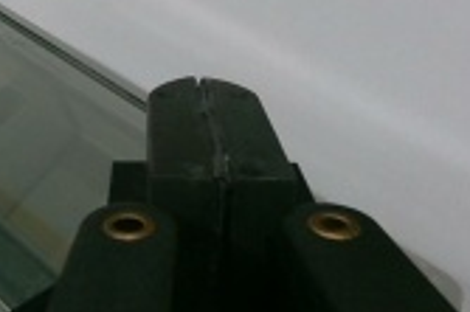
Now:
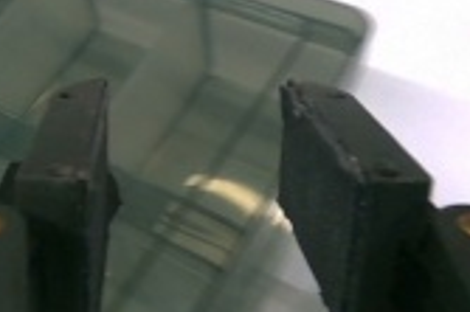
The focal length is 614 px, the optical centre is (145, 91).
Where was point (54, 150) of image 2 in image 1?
on the gripper
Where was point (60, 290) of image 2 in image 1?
on the gripper
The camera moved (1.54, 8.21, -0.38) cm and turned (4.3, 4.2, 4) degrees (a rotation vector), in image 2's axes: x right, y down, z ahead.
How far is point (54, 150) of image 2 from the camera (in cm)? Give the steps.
Match in image 1: it moves with the camera, so can't triangulate
Depth by eye ≈ 7.9 cm
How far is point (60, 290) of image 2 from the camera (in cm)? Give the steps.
Match in image 1: it moves with the camera, so can't triangulate
Depth by eye ≈ 7.4 cm
